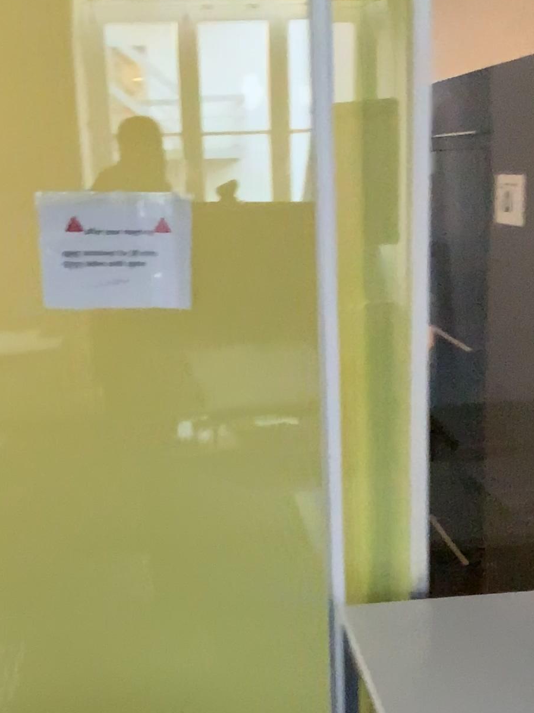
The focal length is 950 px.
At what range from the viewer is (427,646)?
5.91 ft

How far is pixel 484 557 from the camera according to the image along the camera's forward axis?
2911 millimetres

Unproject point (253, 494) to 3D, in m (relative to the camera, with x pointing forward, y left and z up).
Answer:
(2.04, 0.03, -0.30)

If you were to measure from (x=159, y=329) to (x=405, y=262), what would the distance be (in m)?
0.52

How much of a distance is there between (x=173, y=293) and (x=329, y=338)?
0.33 metres

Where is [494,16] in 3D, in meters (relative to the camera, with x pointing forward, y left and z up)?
(4.29, -1.02, 1.52)

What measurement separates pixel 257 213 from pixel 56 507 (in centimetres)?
74

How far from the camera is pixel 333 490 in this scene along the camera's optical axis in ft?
6.57

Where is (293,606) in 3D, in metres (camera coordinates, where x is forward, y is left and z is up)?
(2.10, -0.06, -0.55)

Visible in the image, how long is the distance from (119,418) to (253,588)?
48 cm

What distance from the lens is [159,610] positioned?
2064mm

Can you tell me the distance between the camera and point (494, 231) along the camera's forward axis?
2751mm

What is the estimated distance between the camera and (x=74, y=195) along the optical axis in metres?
1.86

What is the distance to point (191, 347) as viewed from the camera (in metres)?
1.96

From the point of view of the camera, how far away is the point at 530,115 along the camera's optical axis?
247 cm

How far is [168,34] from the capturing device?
6.00 feet
